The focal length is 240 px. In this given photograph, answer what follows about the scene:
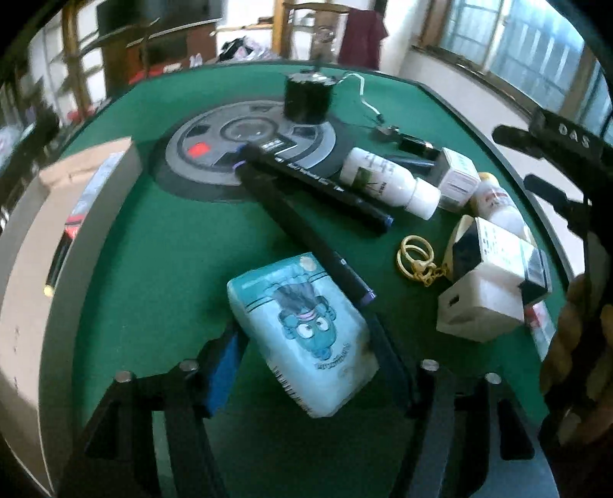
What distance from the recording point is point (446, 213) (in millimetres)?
186

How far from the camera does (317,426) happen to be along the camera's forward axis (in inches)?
3.70

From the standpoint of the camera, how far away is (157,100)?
0.30 meters

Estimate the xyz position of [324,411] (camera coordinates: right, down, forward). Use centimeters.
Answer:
(0.7, 6.5, 7.9)

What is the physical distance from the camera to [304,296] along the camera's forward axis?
10.4cm

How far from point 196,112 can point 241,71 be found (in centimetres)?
23.2

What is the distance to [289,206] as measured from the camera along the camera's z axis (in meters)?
0.16

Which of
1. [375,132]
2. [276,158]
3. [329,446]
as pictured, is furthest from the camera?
[375,132]

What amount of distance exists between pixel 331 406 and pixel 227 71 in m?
0.59

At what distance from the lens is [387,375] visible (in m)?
0.08

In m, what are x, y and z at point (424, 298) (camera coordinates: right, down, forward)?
(0.077, 0.032, 0.139)

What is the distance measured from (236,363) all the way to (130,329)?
8.0cm

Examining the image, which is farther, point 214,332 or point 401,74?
point 401,74

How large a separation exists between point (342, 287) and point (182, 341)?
9.4 centimetres

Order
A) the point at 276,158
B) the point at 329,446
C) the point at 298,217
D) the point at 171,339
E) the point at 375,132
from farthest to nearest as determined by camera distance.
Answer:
the point at 375,132 → the point at 276,158 → the point at 298,217 → the point at 171,339 → the point at 329,446

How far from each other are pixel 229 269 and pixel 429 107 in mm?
484

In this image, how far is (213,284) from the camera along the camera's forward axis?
132mm

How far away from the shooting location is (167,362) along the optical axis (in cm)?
10.3

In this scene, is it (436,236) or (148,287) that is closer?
(148,287)

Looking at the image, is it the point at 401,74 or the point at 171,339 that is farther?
the point at 401,74

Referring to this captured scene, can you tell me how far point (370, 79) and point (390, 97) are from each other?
123 mm

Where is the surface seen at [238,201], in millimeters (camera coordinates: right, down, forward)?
(-51, -36, 170)

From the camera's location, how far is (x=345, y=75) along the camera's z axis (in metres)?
0.41
